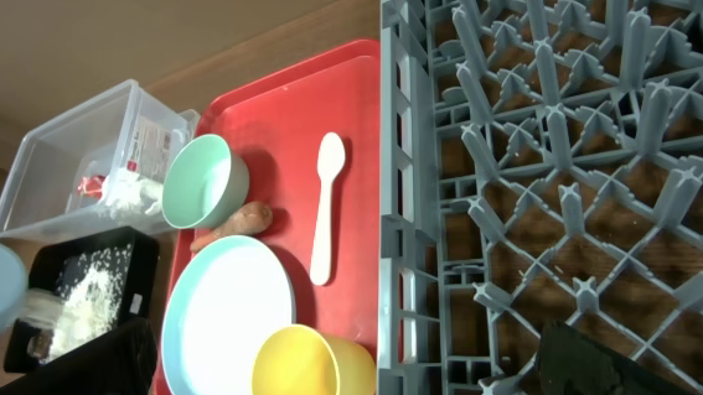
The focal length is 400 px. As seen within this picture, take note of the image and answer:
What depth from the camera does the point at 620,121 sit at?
0.291m

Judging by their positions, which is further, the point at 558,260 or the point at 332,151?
the point at 332,151

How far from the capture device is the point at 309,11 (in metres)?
0.544

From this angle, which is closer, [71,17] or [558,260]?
[558,260]

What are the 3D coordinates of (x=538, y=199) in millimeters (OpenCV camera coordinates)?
(140, 2, 301)

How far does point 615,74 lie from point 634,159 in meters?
0.073

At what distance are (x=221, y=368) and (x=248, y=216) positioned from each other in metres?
0.159

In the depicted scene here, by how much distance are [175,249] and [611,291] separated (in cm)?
46.1

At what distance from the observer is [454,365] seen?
0.299 meters

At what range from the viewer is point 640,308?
25.9 centimetres

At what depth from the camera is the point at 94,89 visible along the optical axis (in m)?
0.734

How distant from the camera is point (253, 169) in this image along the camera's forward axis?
49.4 cm

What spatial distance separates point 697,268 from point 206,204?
48.3cm

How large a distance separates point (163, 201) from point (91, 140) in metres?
0.294

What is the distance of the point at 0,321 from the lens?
418 mm

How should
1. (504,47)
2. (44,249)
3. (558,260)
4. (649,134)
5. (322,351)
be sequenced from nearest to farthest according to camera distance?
(649,134)
(558,260)
(322,351)
(504,47)
(44,249)

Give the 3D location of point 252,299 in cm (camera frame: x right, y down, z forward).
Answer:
(-10.4, 10.7, 42.2)

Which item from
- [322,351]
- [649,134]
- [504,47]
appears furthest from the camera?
[504,47]

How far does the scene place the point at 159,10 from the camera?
555 millimetres

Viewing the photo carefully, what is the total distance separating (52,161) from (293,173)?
50.7cm

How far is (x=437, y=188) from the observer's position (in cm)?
34.6

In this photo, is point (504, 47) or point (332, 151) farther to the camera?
point (332, 151)

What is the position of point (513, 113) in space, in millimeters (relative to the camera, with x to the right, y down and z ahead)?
(134, -70, 332)
